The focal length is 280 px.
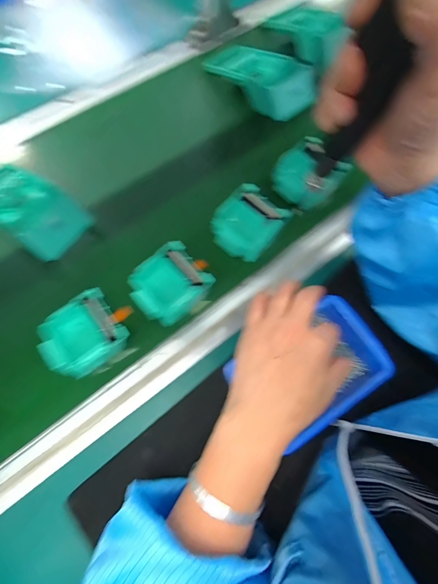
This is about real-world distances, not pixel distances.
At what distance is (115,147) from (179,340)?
0.446 m

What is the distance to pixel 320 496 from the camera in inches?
9.31

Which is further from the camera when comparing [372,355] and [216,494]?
[372,355]

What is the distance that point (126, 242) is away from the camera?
2.092ft

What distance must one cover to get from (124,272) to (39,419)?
0.325m

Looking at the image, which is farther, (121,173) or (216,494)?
(121,173)

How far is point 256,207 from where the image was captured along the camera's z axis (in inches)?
15.05

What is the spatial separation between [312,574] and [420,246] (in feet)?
0.813

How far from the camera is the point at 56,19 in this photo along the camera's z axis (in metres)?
0.551

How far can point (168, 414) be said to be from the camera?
326mm

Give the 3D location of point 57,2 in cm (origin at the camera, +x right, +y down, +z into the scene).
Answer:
(-31.1, -55.7, 54.9)

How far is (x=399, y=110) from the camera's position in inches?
7.14

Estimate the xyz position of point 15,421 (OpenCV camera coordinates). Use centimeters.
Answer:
(-31.7, 20.2, 44.3)

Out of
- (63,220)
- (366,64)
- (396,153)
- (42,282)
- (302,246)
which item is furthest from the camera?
(42,282)

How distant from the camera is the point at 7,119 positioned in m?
0.501

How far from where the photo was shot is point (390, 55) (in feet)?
0.527

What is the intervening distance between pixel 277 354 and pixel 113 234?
0.510 metres

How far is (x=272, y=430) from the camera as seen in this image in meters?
0.227

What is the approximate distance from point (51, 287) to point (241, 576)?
56.5 cm

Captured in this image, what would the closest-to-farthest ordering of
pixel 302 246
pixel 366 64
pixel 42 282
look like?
pixel 366 64, pixel 302 246, pixel 42 282

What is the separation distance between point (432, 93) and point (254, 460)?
0.877ft

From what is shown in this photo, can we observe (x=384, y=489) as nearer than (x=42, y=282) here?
Yes

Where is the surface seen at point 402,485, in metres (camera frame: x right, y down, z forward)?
(0.134, 0.141, 0.209)
